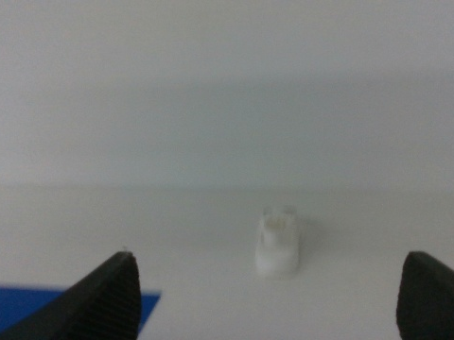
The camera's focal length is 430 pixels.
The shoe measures 4.7 centimeters across.
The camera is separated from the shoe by 47.9 centimeters.
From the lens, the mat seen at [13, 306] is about 42.8 centimeters away.
